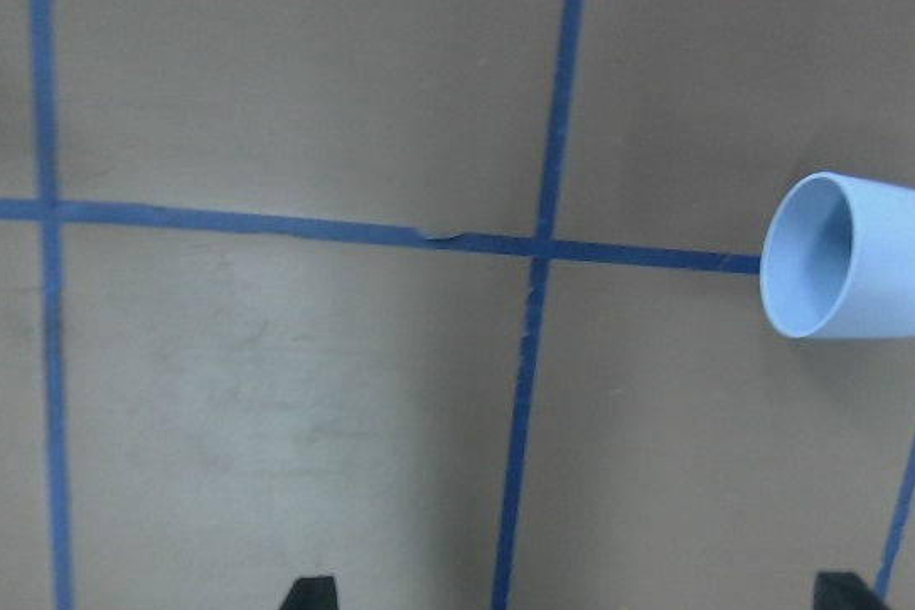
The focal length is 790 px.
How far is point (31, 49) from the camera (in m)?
0.35
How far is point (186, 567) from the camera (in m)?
0.43
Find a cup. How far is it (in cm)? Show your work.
Position in the image: (865, 258)
Edges: (893, 186), (893, 336)
Apparent size = 336 - 186 = 150 px
Actual size ≈ 6.9 cm
Distance from the camera = focal length · actual size / apparent size = 790 · 6.9 / 150 = 36.3 cm
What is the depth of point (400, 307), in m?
0.41
